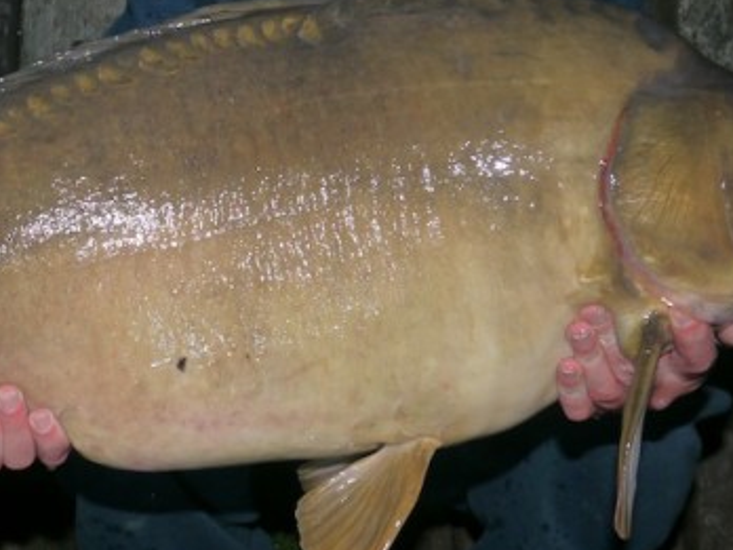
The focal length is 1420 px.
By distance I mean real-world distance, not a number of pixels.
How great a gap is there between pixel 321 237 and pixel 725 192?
501 mm

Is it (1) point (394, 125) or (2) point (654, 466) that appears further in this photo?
(2) point (654, 466)

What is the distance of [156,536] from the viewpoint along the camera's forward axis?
232 centimetres

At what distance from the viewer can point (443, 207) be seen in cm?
172

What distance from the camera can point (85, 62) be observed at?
1738mm

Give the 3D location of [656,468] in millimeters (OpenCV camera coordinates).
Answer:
(449, 299, 2312)

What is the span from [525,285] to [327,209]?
25 cm

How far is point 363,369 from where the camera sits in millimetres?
1694

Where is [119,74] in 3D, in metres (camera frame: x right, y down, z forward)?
(-0.30, -0.25, 1.71)

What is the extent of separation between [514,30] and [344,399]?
19.9 inches

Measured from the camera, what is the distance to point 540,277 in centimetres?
173

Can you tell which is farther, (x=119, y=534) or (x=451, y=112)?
(x=119, y=534)

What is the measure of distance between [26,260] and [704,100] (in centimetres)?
85

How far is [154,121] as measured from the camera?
1.70 metres

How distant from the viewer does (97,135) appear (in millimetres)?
1684

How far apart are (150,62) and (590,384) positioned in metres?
0.69

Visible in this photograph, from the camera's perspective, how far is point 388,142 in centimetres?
173

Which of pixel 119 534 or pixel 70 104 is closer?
pixel 70 104

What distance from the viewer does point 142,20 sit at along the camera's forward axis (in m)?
2.32

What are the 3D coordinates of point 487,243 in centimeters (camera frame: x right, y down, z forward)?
(14, -4, 171)

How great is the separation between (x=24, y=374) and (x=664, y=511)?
1152mm
